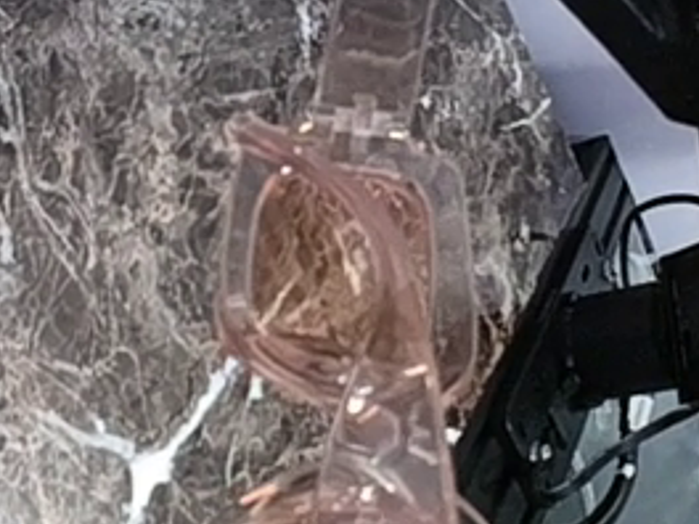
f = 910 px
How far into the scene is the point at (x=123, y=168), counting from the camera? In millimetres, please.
About 285 millimeters.
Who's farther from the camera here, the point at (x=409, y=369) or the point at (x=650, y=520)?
The point at (x=650, y=520) is farther.
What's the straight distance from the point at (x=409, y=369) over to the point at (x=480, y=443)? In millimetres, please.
About 327 millimeters apart.
